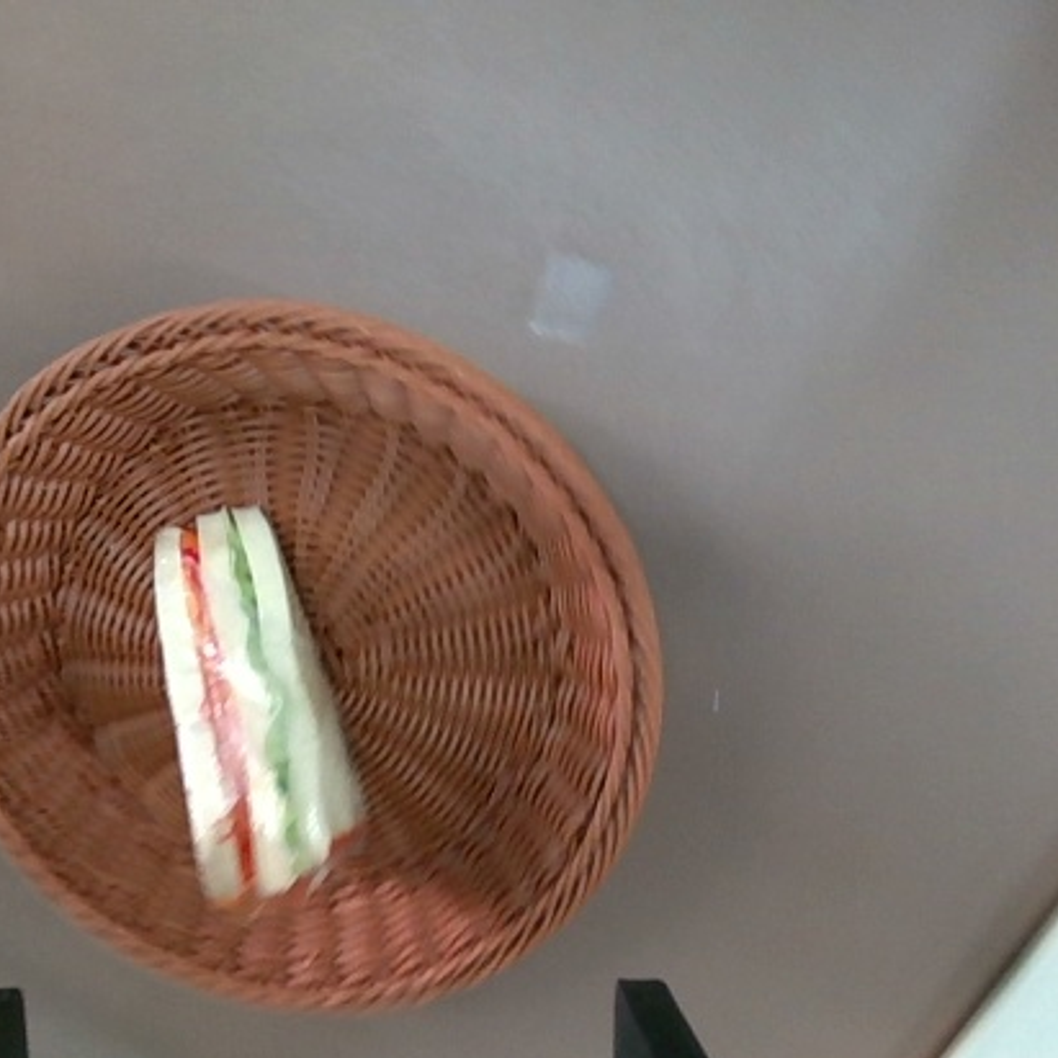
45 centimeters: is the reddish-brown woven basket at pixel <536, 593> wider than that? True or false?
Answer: false
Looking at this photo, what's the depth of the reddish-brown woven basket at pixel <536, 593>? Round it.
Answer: approx. 40 centimeters
